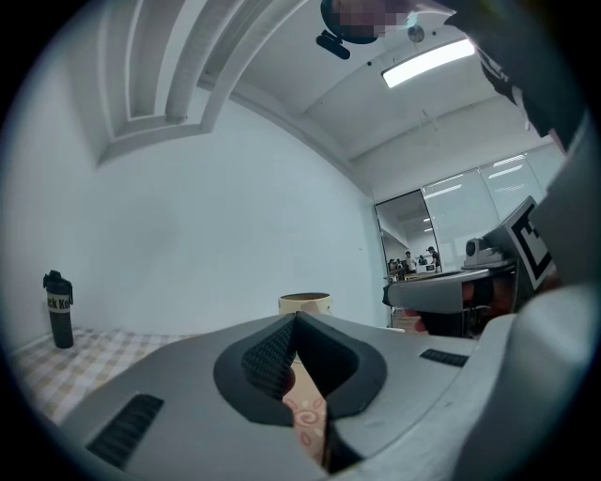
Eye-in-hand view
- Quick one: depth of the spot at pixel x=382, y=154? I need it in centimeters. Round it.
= 251
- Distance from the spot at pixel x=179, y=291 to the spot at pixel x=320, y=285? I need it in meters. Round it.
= 0.90
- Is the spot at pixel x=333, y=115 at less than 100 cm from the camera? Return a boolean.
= False
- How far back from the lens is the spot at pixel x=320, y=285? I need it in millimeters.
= 1063
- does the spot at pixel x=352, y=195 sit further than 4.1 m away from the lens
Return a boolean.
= False
